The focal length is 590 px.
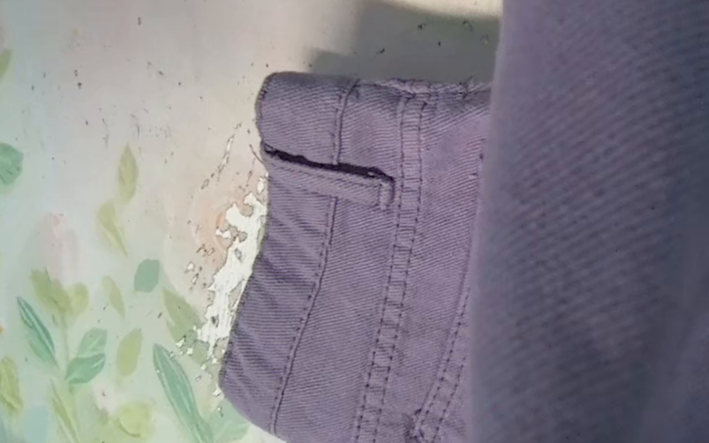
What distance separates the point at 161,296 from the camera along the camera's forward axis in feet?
1.258

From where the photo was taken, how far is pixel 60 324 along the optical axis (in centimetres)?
44.9

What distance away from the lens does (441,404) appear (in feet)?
0.753

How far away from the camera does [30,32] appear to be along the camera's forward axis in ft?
1.328

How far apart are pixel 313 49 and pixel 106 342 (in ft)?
0.771

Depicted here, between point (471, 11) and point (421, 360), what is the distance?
0.128 m

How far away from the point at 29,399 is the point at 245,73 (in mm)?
297

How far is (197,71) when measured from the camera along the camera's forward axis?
0.329 m

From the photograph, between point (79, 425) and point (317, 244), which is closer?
point (317, 244)

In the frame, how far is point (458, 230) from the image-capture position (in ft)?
0.705

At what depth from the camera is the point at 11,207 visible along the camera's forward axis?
454 mm

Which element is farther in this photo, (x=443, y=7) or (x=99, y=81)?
(x=99, y=81)

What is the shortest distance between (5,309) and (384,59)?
0.346m

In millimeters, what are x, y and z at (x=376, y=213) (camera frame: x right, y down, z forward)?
(11, -3, 236)

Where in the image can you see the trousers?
[655,247]

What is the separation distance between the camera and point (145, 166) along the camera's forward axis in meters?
0.368

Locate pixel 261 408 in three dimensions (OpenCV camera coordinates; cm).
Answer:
(-3.4, 7.3, 28.4)

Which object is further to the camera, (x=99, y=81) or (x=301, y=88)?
(x=99, y=81)
